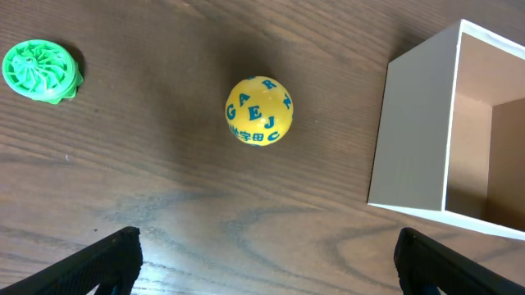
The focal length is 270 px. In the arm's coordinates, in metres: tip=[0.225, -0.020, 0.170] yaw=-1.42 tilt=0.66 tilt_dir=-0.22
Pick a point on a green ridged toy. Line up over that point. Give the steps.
Green ridged toy: at (41, 73)
Spot straight below the gripper: (213, 208)
Gap right in the picture ~ -0.151 m
Gap up in the picture ~ 0.114 m
Picture right, in the arm's axes = (cos(yaw), sin(yaw)) = (cos(-1.42), sin(-1.42)) = (0.150, -0.989)
Picture up, in the arm's axes = (-sin(yaw), cos(yaw)) = (0.989, 0.150)
Move = gap right * picture right + gap up * picture up = -0.151 * (0.150, -0.989) + 0.114 * (0.989, 0.150) = (0.090, 0.166) m
New position = tip + move = (0.225, -0.020) + (0.090, 0.166) = (0.315, 0.146) m
Distance to move = sqrt(0.090**2 + 0.166**2) = 0.189 m
Lined up to begin with (within 0.02 m)? 0.189 >= 0.02, so no
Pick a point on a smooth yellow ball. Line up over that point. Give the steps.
Smooth yellow ball: at (259, 106)
Spot straight below the gripper: (213, 208)
Gap right in the picture ~ 0.030 m
Gap up in the picture ~ 0.090 m
Picture right, in the arm's axes = (cos(yaw), sin(yaw)) = (cos(-1.42), sin(-1.42)) = (0.150, -0.989)
Picture up, in the arm's axes = (-sin(yaw), cos(yaw)) = (0.989, 0.150)
Move = gap right * picture right + gap up * picture up = 0.030 * (0.150, -0.989) + 0.090 * (0.989, 0.150) = (0.094, -0.016) m
New position = tip + move = (0.225, -0.020) + (0.094, -0.016) = (0.319, -0.036) m
Distance to move = sqrt(0.094**2 + (-0.016)**2) = 0.095 m
Lined up to begin with (within 0.02 m)? 0.095 >= 0.02, so no
